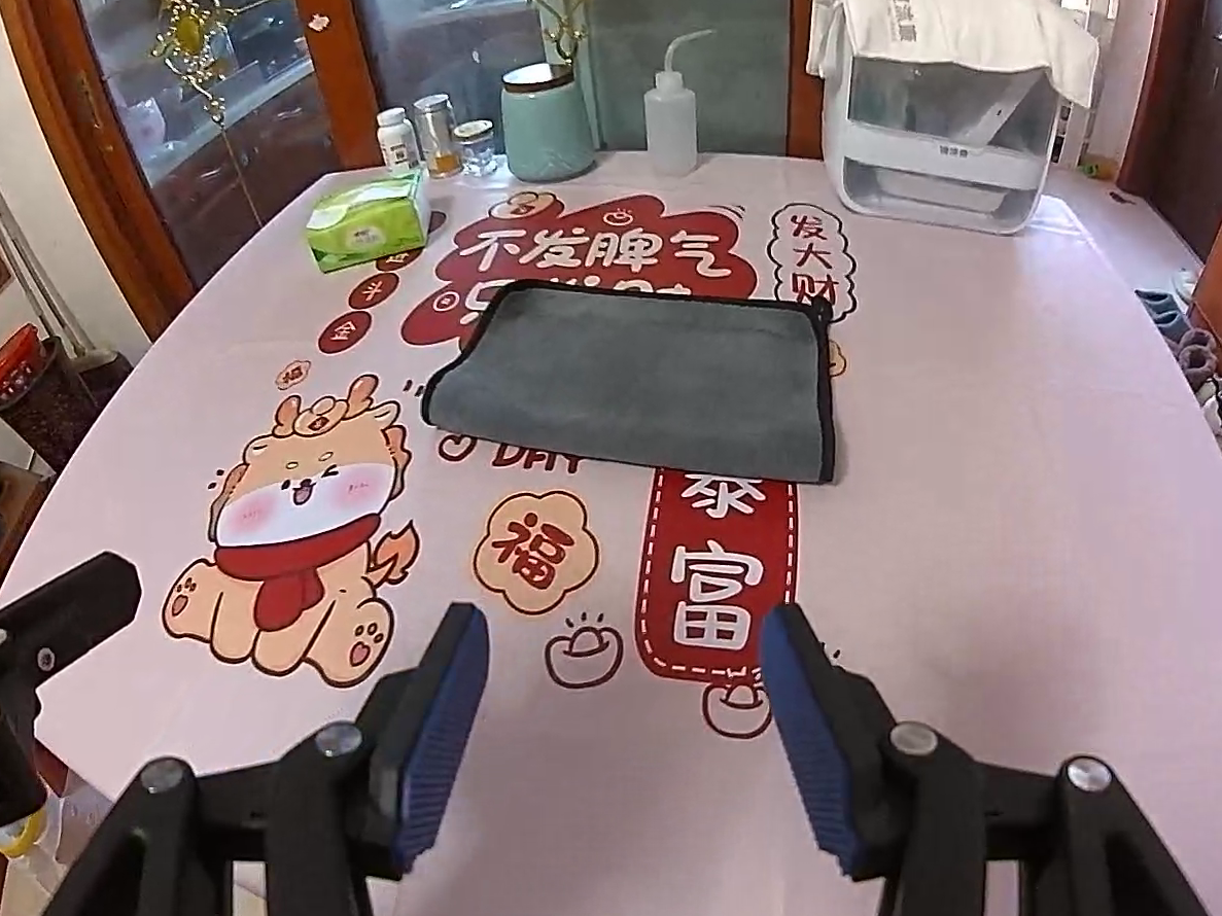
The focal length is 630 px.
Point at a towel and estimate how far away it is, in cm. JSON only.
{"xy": [642, 387], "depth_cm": 46.2}
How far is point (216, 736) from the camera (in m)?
0.32
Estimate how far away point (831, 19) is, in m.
0.48
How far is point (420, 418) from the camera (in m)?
0.48
